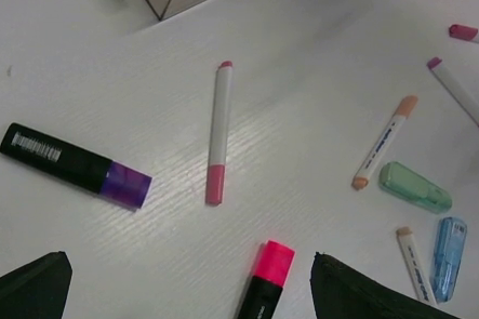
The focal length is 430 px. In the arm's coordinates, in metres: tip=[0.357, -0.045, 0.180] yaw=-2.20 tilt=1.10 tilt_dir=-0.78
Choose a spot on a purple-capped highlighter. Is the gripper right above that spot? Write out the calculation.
Purple-capped highlighter: pixel (77, 165)
Spot straight below the gripper: (126, 283)
Gap right in the picture ≈ -0.040 m
Gap up in the picture ≈ 0.080 m
Picture right, in the arm's axes = (cos(yaw), sin(yaw)) = (cos(-2.20), sin(-2.20)) = (-0.589, -0.808)
Picture up, in the arm's axes = (-sin(yaw), cos(yaw)) = (0.808, -0.589)
Move = gap right · picture right + gap up · picture up = -0.040 · (-0.589, -0.808) + 0.080 · (0.808, -0.589) = (0.088, -0.015) m
New position = tip + move = (0.357, -0.045) + (0.088, -0.015) = (0.445, -0.060) m
Length of the move = √(0.088² + (-0.015)²) = 0.089 m
Lined up (within 0.02 m)? 0.089 ≥ 0.02, so no
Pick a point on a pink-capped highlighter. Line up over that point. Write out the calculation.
Pink-capped highlighter: pixel (442, 74)
Spot straight below the gripper: (126, 283)
Gap right in the picture ≈ 0.328 m
Gap up in the picture ≈ 0.223 m
Picture right, in the arm's axes = (cos(yaw), sin(yaw)) = (cos(-2.20), sin(-2.20)) = (-0.589, -0.808)
Picture up, in the arm's axes = (-sin(yaw), cos(yaw)) = (0.808, -0.589)
Move = gap right · picture right + gap up · picture up = 0.328 · (-0.589, -0.808) + 0.223 · (0.808, -0.589) = (-0.013, -0.396) m
New position = tip + move = (0.357, -0.045) + (-0.013, -0.396) = (0.344, -0.441) m
Length of the move = √((-0.013)² + (-0.396)²) = 0.396 m
Lined up to begin with (within 0.02 m)? 0.396 ≥ 0.02, so no
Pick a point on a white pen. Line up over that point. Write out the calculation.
White pen: pixel (409, 103)
Spot straight below the gripper: (126, 283)
Gap right in the picture ≈ 0.277 m
Gap up in the picture ≈ 0.180 m
Picture right, in the arm's axes = (cos(yaw), sin(yaw)) = (cos(-2.20), sin(-2.20)) = (-0.589, -0.808)
Picture up, in the arm's axes = (-sin(yaw), cos(yaw)) = (0.808, -0.589)
Move = gap right · picture right + gap up · picture up = 0.277 · (-0.589, -0.808) + 0.180 · (0.808, -0.589) = (-0.018, -0.330) m
New position = tip + move = (0.357, -0.045) + (-0.018, -0.330) = (0.339, -0.375) m
Length of the move = √((-0.018)² + (-0.330)²) = 0.330 m
Lined up to begin with (within 0.02 m)? 0.330 ≥ 0.02, so no
